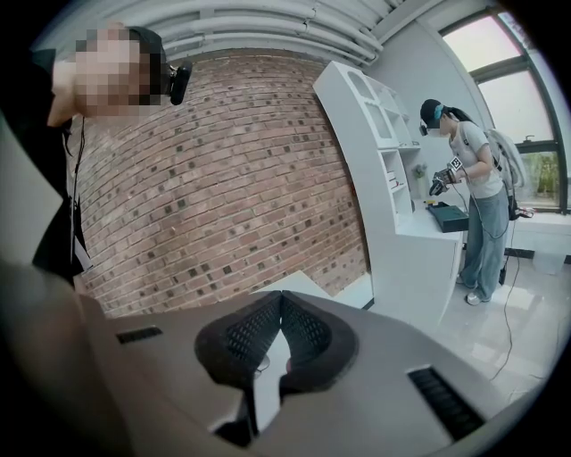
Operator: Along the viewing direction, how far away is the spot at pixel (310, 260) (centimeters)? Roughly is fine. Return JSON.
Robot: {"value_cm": 84}
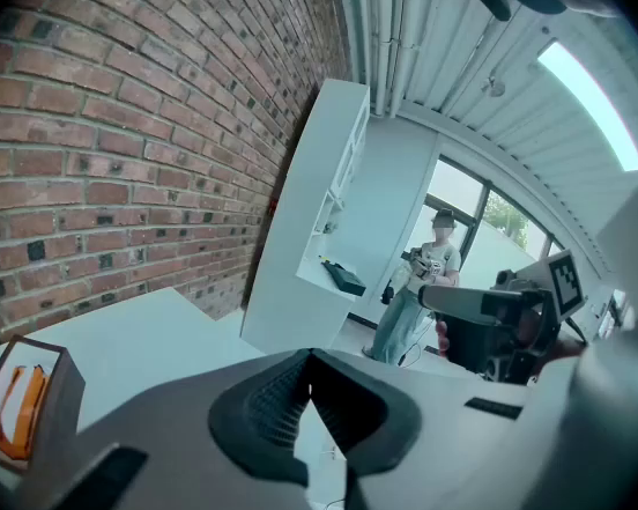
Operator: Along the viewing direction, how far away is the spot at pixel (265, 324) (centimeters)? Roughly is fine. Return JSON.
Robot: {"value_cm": 107}
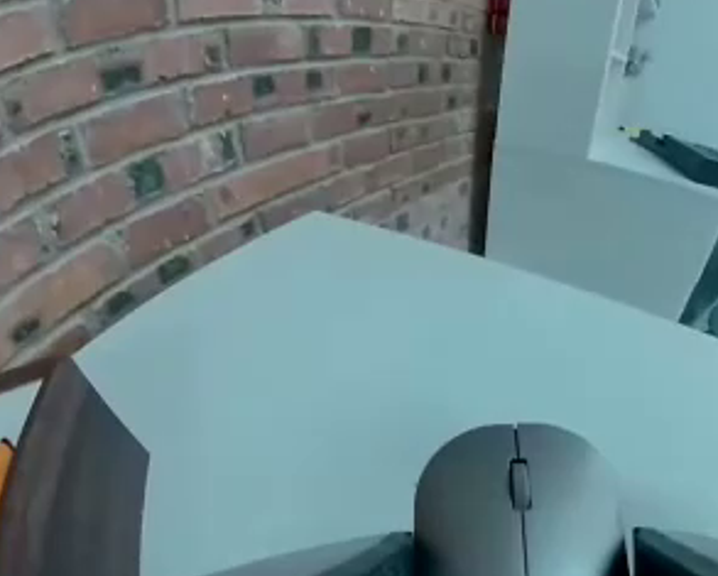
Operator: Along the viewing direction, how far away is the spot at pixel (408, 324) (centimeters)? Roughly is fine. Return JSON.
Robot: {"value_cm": 32}
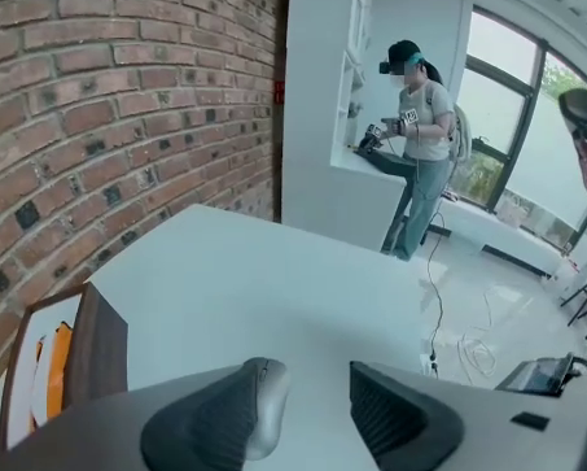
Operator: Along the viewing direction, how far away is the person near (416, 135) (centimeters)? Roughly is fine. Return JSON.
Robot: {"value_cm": 98}
